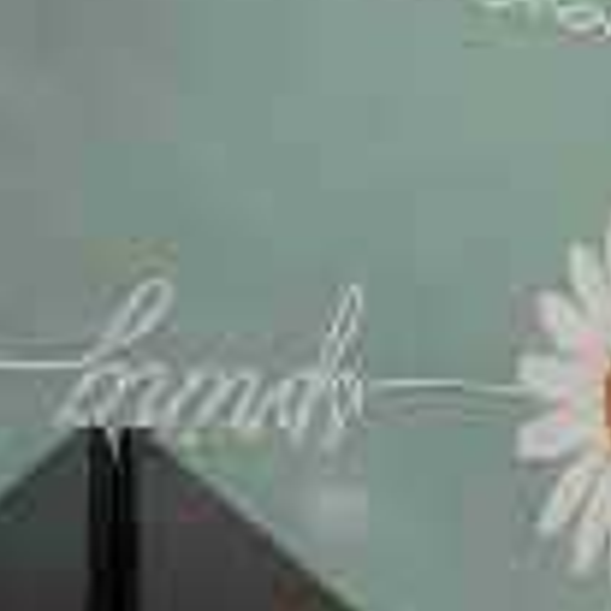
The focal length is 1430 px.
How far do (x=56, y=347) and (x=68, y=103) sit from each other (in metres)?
0.056

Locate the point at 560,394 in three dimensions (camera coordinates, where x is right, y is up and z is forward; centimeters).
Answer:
(7.7, -2.7, 44.8)

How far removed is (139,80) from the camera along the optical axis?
33.8 cm

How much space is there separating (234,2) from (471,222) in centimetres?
10.4

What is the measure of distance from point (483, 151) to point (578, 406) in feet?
0.293

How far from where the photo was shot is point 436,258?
40.9 centimetres

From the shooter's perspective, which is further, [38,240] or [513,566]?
[513,566]

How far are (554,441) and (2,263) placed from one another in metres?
0.201

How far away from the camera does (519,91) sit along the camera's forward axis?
0.428 m

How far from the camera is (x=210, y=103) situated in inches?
13.87

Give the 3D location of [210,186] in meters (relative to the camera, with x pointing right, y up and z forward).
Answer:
(-0.023, 0.029, 0.354)

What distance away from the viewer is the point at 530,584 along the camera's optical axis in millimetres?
444

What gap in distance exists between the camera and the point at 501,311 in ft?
1.403

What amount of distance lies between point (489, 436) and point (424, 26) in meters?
0.121

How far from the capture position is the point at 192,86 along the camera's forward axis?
1.143 feet

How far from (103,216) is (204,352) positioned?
0.046 meters

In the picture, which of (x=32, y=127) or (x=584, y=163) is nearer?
(x=32, y=127)

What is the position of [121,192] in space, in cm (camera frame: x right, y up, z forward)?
(-4.3, 2.7, 33.6)

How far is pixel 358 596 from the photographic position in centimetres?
39.7

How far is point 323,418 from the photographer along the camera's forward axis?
1.258ft
